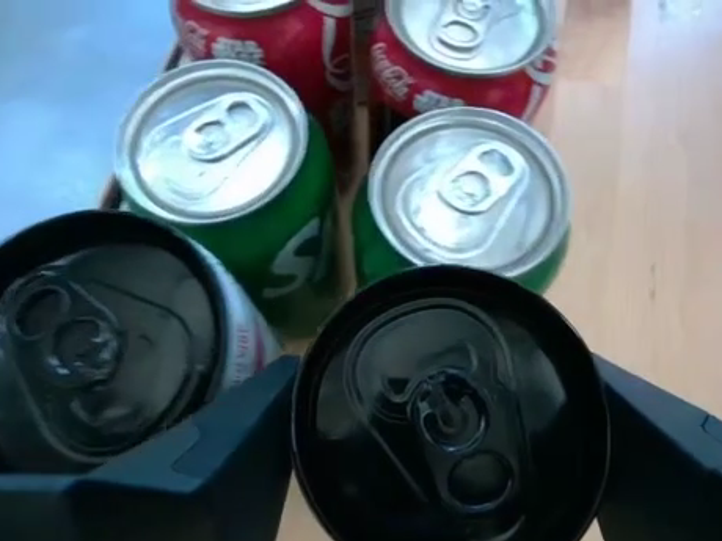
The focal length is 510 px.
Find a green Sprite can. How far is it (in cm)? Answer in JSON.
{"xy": [222, 151], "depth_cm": 14.1}
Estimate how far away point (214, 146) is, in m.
0.14
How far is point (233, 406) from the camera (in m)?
0.08
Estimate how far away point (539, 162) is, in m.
0.14
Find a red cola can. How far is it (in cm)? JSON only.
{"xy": [463, 52], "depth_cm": 15.4}
